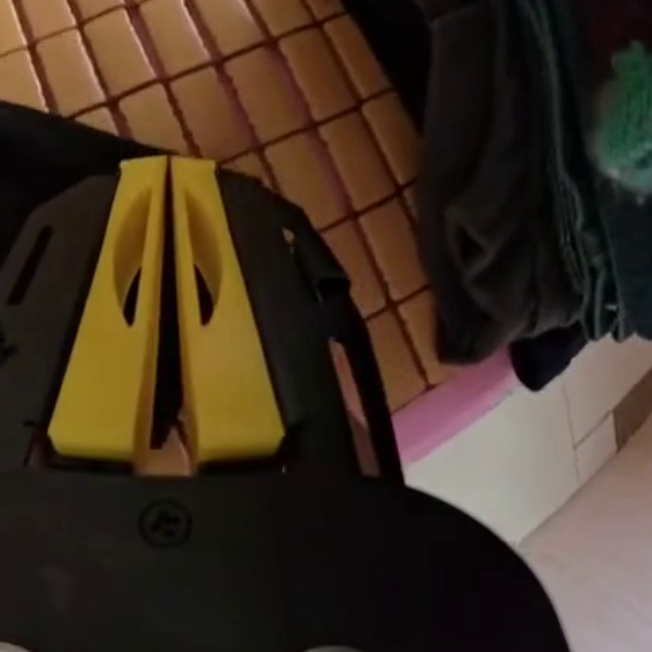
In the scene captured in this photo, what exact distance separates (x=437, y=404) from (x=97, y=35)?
0.226 meters

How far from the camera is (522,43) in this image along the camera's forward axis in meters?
0.142

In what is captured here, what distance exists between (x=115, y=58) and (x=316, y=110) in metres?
0.090

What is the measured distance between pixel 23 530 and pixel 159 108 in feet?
0.533

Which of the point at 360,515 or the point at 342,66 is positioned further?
the point at 342,66

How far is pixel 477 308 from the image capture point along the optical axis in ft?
0.606

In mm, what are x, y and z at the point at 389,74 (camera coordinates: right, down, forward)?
(34, -107, 186)

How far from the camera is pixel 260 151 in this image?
17.5 cm

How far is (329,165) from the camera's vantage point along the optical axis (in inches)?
7.28

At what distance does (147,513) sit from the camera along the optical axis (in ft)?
0.172

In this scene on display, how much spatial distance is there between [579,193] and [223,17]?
0.157 meters

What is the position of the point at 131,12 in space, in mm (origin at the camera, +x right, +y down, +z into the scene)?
(-77, -130, 147)

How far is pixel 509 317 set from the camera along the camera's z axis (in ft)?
0.598

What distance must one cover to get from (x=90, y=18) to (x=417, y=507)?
202 millimetres

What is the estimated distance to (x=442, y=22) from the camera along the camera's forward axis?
0.143m

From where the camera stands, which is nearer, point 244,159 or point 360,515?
point 360,515

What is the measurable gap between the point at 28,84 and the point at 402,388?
208 mm

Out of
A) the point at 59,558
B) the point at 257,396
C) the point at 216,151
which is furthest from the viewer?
the point at 216,151

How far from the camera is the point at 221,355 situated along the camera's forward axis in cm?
7.4

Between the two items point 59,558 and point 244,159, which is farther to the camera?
point 244,159

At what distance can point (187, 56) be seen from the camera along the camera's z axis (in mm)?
158

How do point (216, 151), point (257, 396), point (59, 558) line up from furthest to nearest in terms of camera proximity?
point (216, 151)
point (257, 396)
point (59, 558)

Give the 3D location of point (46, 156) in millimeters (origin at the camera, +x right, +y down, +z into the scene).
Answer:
(-104, -60, 141)
